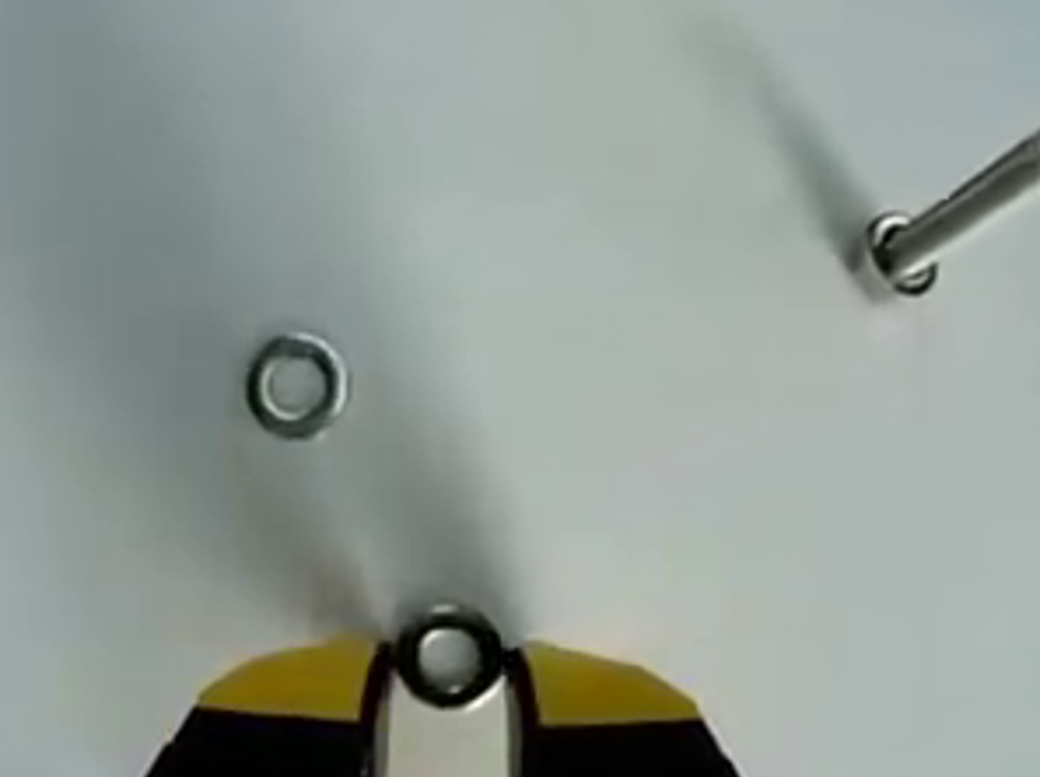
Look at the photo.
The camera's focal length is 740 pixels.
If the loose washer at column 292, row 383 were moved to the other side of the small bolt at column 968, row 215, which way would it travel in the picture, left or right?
right
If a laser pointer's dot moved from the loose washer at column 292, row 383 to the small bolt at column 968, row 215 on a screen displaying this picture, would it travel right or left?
right
